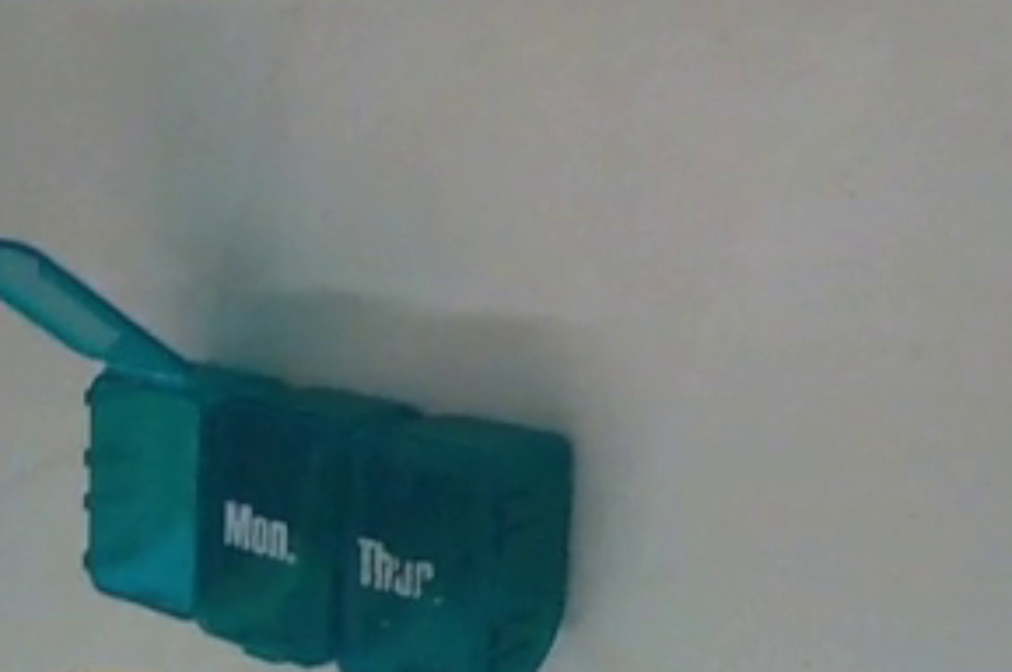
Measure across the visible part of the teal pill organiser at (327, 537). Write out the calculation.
Physical span ≈ 4.1 cm
Edges: (172, 613), (256, 376)
Apparent span = √((256 - 172)² + (613 - 376)²) = 251 px
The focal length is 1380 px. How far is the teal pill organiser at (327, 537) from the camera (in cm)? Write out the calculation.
Distance from the camera = focal length · physical span / apparent span = 1380 · 4.1 / 251 = 22.5 cm
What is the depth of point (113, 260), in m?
0.26
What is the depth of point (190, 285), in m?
0.25
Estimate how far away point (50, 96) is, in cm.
26.1
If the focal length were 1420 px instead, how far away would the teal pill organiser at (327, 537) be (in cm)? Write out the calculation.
Distance from the camera = focal length · physical span / apparent span = 1420 · 4.1 / 251 = 23.2 cm
